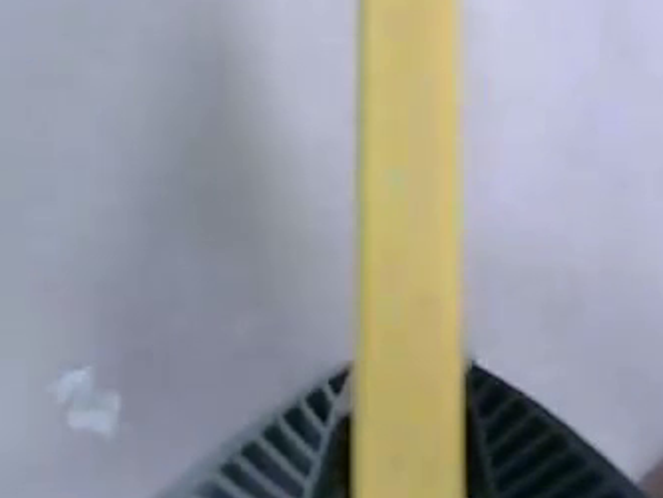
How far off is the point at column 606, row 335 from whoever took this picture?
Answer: 150 millimeters
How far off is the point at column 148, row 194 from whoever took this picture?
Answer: 138 millimeters
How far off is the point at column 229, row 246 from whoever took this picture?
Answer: 142 millimeters
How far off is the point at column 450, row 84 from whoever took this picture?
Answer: 101 millimeters
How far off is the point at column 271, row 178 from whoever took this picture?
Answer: 137 millimeters
